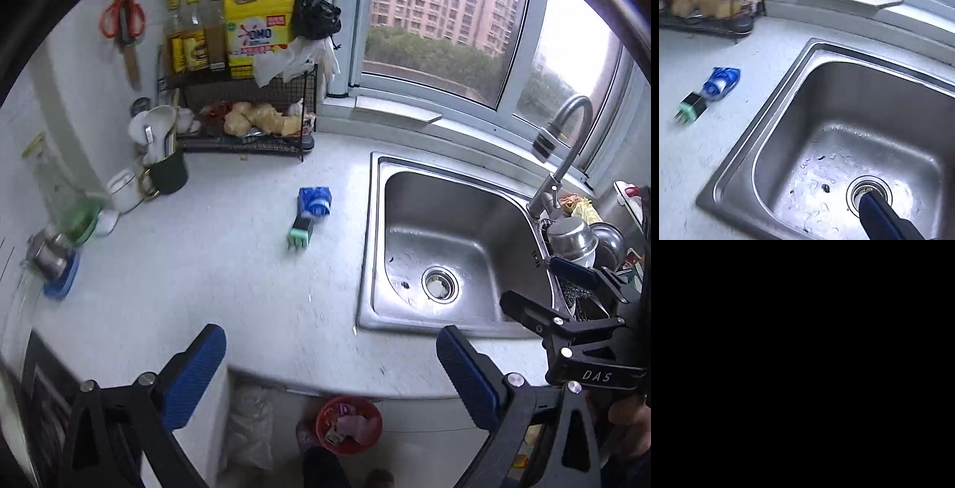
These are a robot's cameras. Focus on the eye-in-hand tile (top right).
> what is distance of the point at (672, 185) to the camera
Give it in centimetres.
28.2 cm.
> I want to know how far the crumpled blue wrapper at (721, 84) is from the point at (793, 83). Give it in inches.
4.9 in.
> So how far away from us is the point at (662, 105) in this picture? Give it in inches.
14.7 in.
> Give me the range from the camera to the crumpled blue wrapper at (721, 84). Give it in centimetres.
37.0 cm.
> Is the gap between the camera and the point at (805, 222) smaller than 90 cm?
Yep.
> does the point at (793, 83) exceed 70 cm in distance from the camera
Nope.
